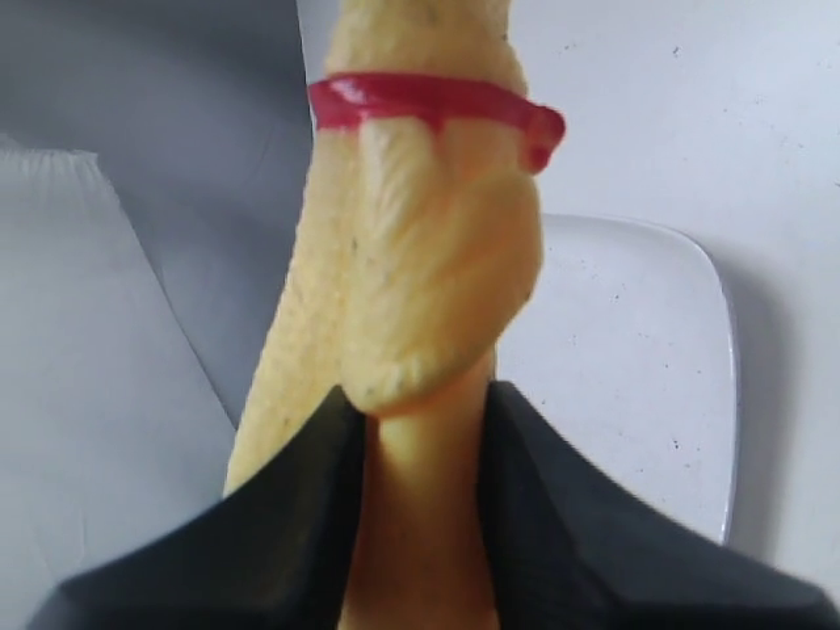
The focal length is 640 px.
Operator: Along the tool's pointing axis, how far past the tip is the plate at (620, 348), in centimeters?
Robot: 19.3
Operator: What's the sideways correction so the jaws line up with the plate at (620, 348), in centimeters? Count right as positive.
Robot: 10.0
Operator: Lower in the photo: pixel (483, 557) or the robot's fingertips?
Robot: pixel (483, 557)
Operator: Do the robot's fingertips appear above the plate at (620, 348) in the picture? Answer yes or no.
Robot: no
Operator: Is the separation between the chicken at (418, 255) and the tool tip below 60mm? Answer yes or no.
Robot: yes
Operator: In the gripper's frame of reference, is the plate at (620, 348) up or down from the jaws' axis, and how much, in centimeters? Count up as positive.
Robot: -7.2
